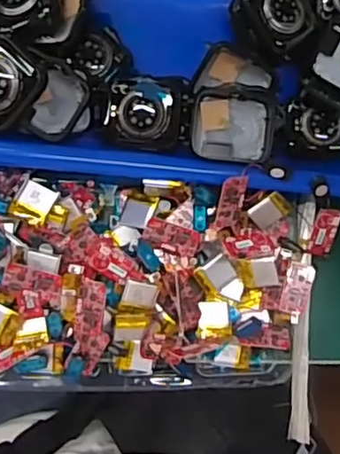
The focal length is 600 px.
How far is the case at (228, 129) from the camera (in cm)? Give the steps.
Opposite edges: (191, 122), (276, 122)
Actual size ≈ 4.4 cm
Size in the image = 276 - 191 = 85 px
Distance = focal length × actual size / size in the image = 600 × 4.4 / 85 = 31.1 cm
